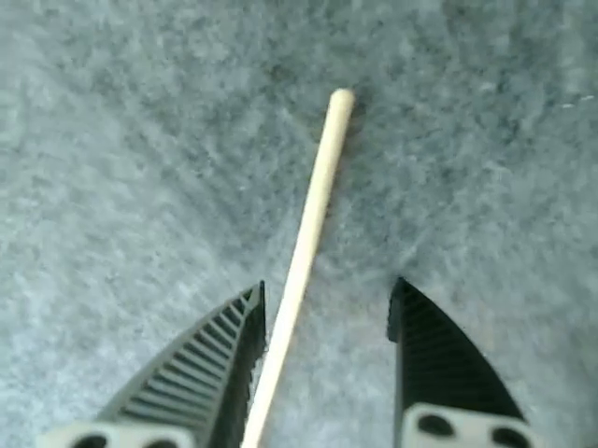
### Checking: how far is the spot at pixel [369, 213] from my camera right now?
12.9 cm

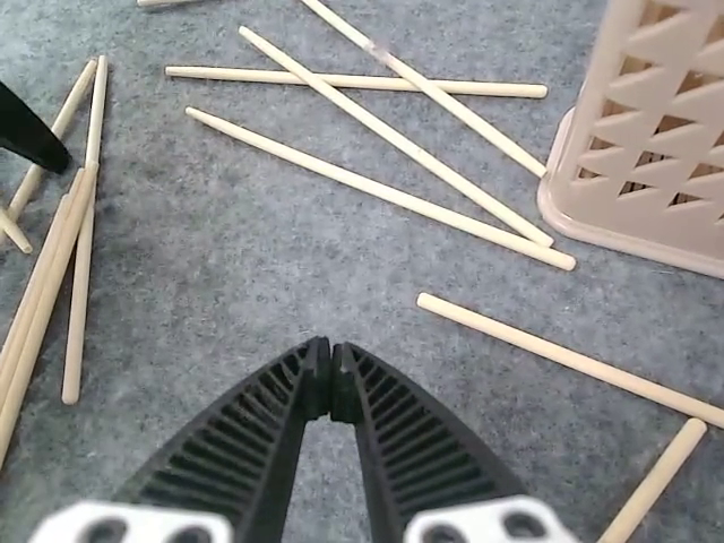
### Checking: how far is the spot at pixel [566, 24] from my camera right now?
25.8 cm

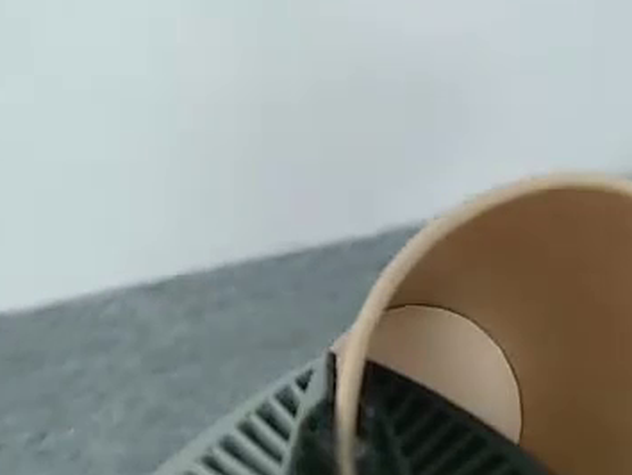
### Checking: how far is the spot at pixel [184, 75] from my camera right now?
35.0 cm

